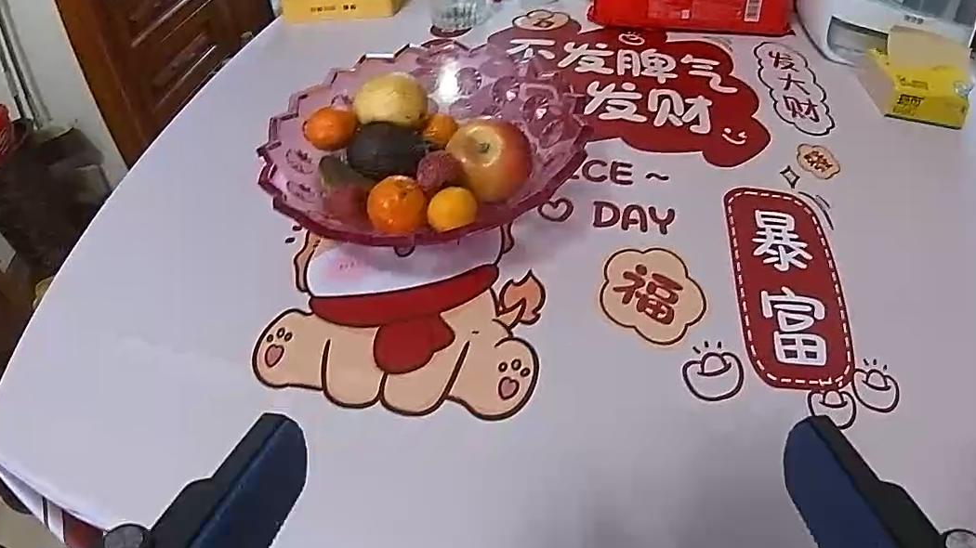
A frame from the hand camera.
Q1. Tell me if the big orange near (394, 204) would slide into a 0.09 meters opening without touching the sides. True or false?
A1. True.

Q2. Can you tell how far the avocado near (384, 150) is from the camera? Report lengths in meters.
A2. I'd estimate 0.461 meters.

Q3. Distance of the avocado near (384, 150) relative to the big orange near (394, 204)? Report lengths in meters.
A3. My estimate is 0.079 meters.

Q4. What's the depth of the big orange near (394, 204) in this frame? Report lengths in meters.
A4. The big orange near (394, 204) sits about 0.406 meters away.

